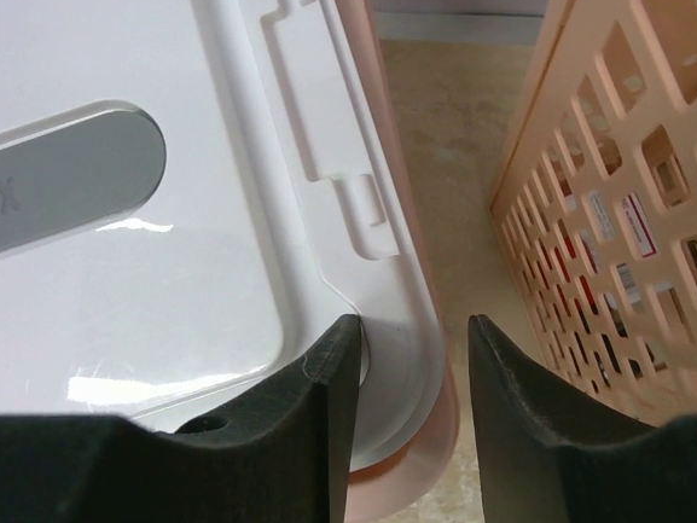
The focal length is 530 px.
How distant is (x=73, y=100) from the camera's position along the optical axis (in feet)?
0.631

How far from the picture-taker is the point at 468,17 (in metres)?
0.322

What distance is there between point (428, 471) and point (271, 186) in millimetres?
99

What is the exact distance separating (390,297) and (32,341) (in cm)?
12.0

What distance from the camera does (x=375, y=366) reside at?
0.484 ft

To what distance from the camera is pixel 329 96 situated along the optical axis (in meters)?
0.152

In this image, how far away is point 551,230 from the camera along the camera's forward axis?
0.183 meters

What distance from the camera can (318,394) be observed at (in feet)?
0.297

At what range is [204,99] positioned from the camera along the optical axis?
17.8 cm

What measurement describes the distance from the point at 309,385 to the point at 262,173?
93 mm

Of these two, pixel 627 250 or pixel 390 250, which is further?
pixel 390 250

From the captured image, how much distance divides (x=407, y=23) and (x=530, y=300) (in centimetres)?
18.9

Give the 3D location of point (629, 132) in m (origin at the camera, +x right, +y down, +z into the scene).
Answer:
(0.056, -0.026, 0.099)

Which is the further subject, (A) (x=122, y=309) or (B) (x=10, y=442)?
(A) (x=122, y=309)

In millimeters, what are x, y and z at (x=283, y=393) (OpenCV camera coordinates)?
(-11, 22, 91)

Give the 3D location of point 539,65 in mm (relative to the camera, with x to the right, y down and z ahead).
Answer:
(51, -52, 135)

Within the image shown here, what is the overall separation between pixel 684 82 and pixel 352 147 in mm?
88

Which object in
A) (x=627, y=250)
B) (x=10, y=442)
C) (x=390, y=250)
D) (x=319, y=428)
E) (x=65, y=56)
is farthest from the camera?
(x=65, y=56)

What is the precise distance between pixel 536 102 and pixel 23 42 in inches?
7.04

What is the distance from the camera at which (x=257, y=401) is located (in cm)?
8.8

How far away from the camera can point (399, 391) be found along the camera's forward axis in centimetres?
14.4

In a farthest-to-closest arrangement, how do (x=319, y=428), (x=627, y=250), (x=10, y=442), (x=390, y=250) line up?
(x=390, y=250) > (x=627, y=250) > (x=319, y=428) > (x=10, y=442)
